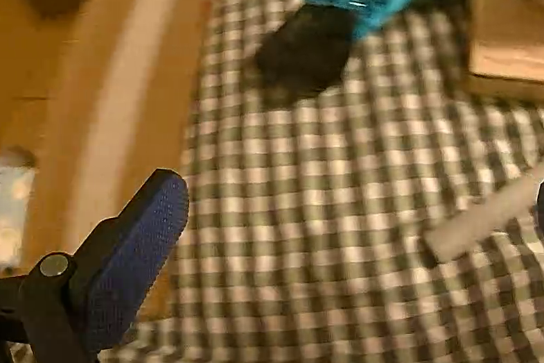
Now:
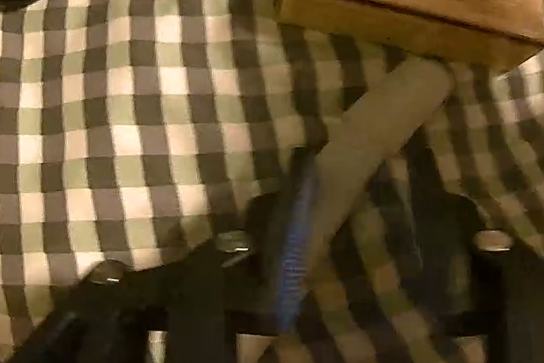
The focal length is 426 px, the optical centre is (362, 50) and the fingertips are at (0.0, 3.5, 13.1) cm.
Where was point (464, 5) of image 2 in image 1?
out of view
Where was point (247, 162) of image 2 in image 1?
[459, 165]
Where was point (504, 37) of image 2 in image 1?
out of view
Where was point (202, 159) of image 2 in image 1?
[436, 165]
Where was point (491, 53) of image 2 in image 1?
out of view
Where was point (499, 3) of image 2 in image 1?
out of view
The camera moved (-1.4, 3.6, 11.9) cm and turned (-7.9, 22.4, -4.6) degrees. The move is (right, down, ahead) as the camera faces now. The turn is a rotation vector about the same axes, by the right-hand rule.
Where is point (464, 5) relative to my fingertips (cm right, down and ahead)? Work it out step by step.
Match in image 1: out of view, so can't triangulate
Depth by eye ≈ 14.6 cm
Right of the camera = (x - centre x) × depth / focal length = (464 - 362) × 14.6 / 426 = 3.5 cm
Down from the camera = (y - centre y) × depth / focal length = (5 - 50) × 14.6 / 426 = -1.5 cm
From the fingertips = (right, down, depth) - fingertips = (3.5, -1.5, 14.6) - (0.0, 3.5, 13.1) = (3.5, -5.0, 1.5) cm
Would the fingertips close on that exact spot? no
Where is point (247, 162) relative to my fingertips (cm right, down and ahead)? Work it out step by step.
Match in image 1: (459, 165)
Lens distortion: too large to triangulate
Depth by eye ≈ 11.9 cm
Right of the camera ≈ -3.4 cm
Down from the camera ≈ 3.3 cm
From the fingertips = (right, down, depth) - fingertips = (-3.4, 3.3, 11.9) - (0.0, 3.5, 13.1) = (-3.4, -0.2, -1.2) cm
Would the fingertips close on that exact spot? maybe
